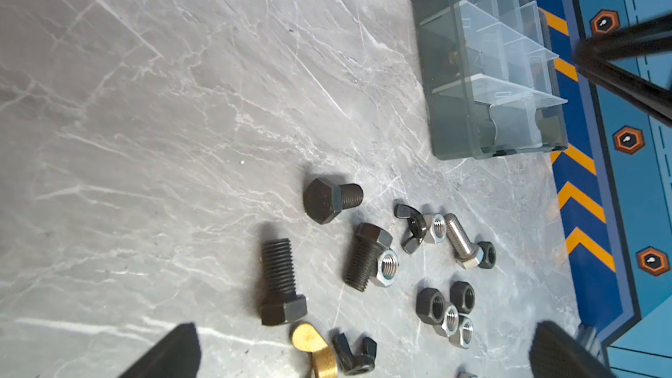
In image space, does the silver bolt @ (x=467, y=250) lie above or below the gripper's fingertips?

above

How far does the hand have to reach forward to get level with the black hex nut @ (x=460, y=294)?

164 mm

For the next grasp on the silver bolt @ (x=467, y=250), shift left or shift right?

right

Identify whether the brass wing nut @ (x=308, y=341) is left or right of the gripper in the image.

left

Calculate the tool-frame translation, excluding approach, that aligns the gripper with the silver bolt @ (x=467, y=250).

right: 95 mm, down: 145 mm

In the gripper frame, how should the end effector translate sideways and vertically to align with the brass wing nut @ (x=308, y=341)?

left: 34 mm, down: 98 mm

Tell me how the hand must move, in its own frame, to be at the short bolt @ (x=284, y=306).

left: 42 mm, down: 60 mm, forward: 60 mm

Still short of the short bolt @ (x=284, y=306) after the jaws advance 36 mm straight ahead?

yes

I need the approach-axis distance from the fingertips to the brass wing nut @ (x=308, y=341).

70 mm

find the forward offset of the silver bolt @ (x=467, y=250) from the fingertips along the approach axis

191 mm

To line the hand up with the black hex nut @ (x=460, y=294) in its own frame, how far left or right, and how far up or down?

right: 85 mm, down: 169 mm

